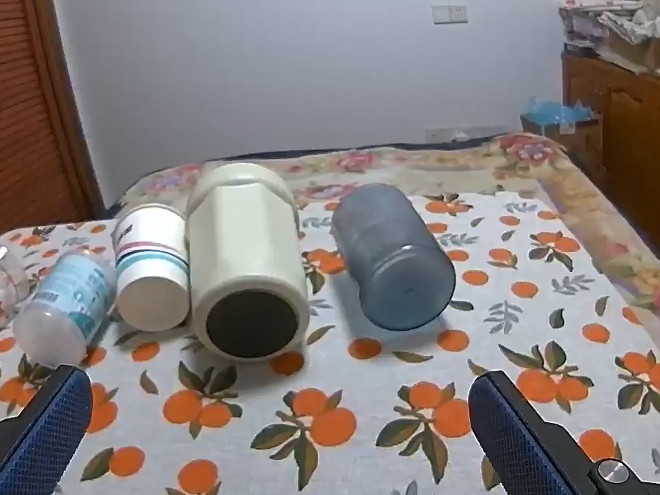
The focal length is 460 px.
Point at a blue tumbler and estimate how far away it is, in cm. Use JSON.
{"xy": [398, 264], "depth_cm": 26.1}
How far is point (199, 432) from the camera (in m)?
0.233
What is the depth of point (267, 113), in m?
2.207
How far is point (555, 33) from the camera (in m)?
1.808
